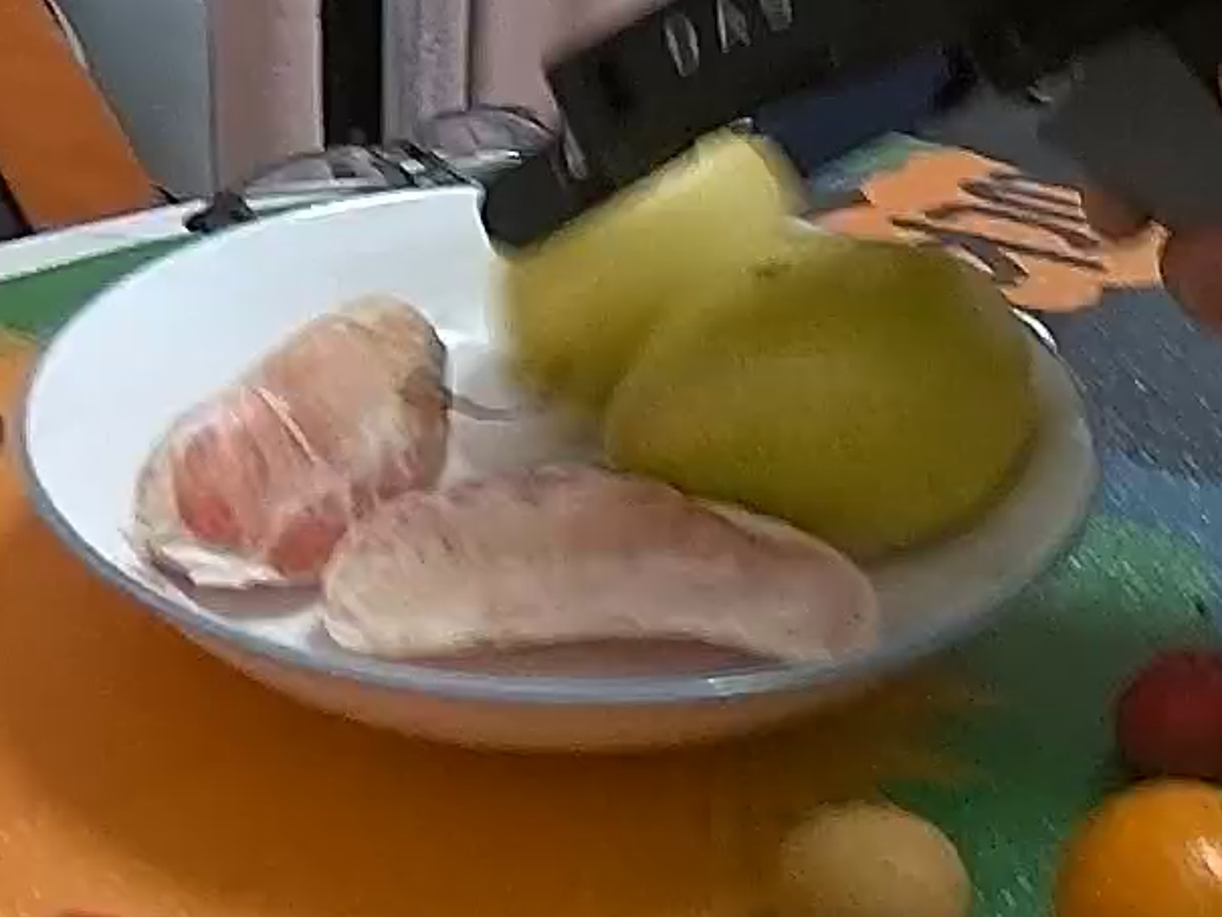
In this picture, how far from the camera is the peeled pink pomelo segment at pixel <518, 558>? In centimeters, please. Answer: 24.6 cm
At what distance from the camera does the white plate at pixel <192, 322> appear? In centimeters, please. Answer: 30.0 cm
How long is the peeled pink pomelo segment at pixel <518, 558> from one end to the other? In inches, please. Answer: 3.5 in
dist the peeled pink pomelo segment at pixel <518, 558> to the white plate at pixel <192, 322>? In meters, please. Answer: 0.108 m
